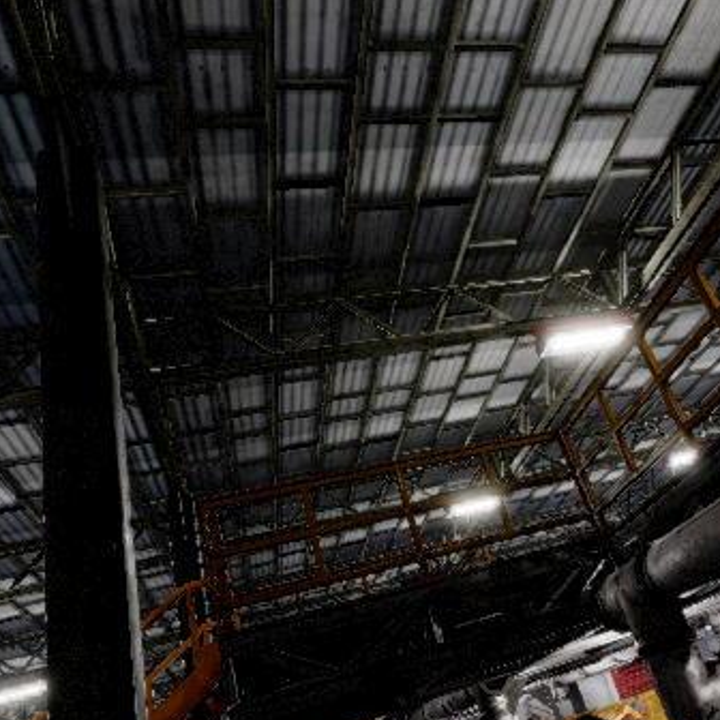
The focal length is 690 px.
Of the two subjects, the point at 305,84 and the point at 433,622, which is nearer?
the point at 433,622

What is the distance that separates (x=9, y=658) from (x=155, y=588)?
6097 millimetres

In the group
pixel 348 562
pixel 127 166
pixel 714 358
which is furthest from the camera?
pixel 348 562

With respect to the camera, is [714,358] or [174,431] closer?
[174,431]

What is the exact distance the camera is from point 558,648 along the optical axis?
834 centimetres

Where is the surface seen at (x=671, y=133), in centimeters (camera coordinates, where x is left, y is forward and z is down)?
(-448, 930, -324)

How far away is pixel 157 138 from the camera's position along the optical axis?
7.81 metres

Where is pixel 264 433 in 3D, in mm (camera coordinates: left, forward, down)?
(1815, 14168, 1486)

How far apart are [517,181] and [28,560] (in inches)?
557

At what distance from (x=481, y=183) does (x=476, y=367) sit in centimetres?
544

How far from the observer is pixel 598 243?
11.2 meters

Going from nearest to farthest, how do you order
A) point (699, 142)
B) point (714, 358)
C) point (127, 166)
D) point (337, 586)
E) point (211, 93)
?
point (211, 93), point (127, 166), point (699, 142), point (714, 358), point (337, 586)

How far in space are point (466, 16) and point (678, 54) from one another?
2.99 metres

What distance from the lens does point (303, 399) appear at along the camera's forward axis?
13.5 m

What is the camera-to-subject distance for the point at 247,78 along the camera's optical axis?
7.38 m

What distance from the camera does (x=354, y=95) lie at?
7.71 meters

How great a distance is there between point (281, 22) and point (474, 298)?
17.7 ft

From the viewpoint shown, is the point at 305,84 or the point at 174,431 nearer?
the point at 305,84

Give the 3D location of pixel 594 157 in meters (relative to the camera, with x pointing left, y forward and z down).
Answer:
(-3.36, 9.40, -2.89)

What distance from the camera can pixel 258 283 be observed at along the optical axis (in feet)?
33.4

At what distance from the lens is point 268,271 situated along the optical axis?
10.1 meters

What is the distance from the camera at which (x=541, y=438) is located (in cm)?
775

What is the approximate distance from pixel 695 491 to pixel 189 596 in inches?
219
